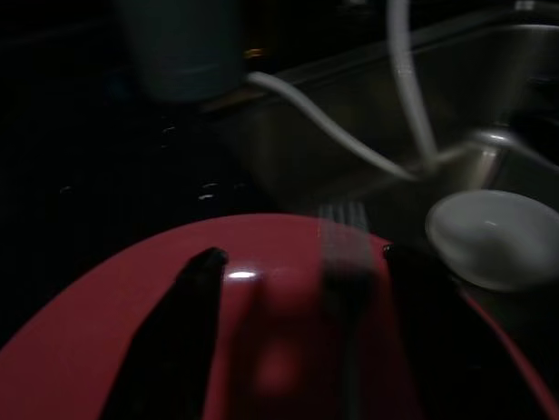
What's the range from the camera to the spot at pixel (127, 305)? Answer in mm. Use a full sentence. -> The distance between the lens and the spot at pixel (127, 305) is 163 mm.
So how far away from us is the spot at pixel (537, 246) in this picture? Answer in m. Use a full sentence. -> From the lens, the spot at pixel (537, 246) is about 0.415 m away.
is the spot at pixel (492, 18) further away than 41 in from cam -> nope
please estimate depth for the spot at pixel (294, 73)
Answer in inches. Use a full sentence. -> Looking through the camera, the spot at pixel (294, 73) is about 15.6 in away.
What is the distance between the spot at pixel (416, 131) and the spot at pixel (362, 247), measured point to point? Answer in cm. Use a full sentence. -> The straight-line distance between the spot at pixel (416, 131) and the spot at pixel (362, 247) is 18.7 cm.
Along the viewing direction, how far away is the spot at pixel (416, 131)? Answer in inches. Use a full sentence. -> Measured from the camera, the spot at pixel (416, 131) is 12.4 in away.
